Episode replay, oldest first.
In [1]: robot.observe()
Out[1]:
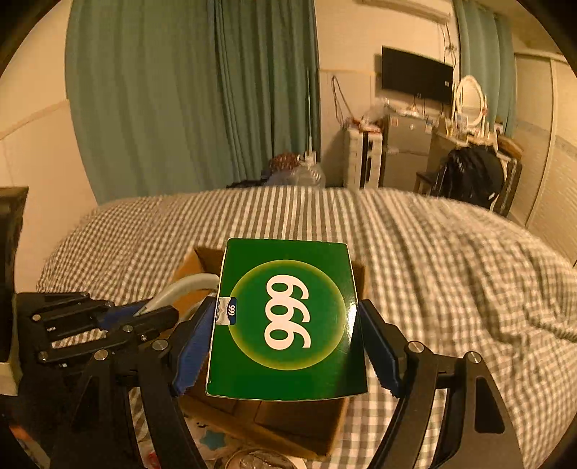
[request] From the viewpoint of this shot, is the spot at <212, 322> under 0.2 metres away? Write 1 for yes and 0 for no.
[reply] 1
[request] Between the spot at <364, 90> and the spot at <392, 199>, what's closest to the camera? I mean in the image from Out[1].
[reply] the spot at <392, 199>
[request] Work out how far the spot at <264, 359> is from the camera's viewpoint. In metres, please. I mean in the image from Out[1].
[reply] 0.09 metres
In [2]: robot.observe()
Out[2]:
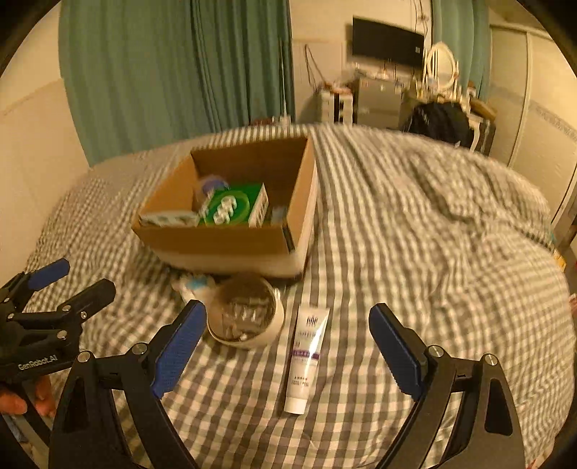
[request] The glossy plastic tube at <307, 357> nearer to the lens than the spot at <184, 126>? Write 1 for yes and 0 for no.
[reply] 1
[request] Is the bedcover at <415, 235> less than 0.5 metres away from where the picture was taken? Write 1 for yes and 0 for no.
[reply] 1
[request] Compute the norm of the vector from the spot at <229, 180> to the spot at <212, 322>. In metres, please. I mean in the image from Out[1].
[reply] 2.23 metres
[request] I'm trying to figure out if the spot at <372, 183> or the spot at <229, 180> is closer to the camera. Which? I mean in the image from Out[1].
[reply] the spot at <372, 183>
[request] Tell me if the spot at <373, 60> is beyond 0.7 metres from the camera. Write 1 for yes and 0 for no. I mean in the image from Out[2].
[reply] 1
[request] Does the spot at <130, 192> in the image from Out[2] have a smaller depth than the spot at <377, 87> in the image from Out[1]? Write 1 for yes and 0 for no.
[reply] 1
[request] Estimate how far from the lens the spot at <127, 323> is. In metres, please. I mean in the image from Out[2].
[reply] 0.23 metres
